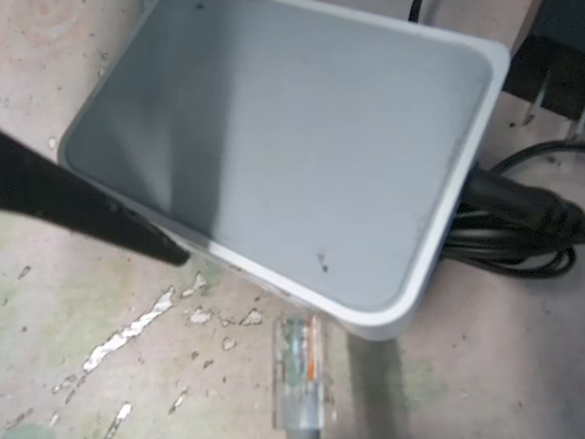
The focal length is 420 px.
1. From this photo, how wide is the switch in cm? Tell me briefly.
The real-world width of the switch is close to 6.9 centimeters.
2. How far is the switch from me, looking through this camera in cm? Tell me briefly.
From where the picture was taken, the switch is about 10.2 centimeters away.
